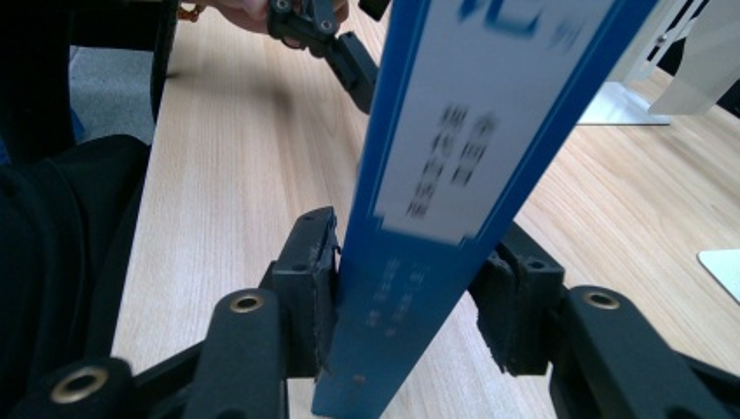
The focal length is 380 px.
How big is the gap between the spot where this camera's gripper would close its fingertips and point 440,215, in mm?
46

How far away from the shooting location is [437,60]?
0.049m

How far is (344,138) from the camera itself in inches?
11.45

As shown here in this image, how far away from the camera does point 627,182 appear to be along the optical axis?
1.013ft

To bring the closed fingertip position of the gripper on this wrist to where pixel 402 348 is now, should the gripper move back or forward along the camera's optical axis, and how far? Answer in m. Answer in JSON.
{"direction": "back", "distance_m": 0.018}

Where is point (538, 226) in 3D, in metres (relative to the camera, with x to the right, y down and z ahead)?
(0.115, 0.011, 0.257)

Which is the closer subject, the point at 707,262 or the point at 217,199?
the point at 217,199

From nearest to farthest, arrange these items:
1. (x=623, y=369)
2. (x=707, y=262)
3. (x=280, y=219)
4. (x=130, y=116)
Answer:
1. (x=623, y=369)
2. (x=280, y=219)
3. (x=707, y=262)
4. (x=130, y=116)

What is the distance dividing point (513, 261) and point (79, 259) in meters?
0.266

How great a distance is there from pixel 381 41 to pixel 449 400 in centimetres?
37.5

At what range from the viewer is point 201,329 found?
0.571 feet

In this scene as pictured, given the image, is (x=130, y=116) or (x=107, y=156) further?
(x=130, y=116)

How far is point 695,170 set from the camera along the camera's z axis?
339mm

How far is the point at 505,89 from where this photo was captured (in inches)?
2.00

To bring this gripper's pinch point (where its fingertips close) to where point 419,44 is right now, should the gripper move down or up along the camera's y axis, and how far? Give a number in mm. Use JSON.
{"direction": "up", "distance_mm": 27}

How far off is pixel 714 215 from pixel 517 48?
1.167ft

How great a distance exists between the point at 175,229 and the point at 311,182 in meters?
0.087

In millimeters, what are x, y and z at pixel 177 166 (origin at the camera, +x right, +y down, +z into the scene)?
(-123, -27, 242)

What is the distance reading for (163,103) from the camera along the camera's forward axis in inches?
11.16

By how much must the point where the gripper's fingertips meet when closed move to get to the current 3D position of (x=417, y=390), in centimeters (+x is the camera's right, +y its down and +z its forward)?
(1.3, 7.5, 5.8)

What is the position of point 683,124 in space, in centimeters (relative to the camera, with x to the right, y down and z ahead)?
(33.3, -9.0, 40.0)

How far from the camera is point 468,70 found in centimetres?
5.0

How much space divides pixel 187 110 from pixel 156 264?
139mm

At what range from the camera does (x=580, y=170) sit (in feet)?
1.018

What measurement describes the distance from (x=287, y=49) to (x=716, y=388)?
395 millimetres

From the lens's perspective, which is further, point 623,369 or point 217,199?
point 217,199

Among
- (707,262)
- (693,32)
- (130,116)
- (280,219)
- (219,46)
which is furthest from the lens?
(130,116)
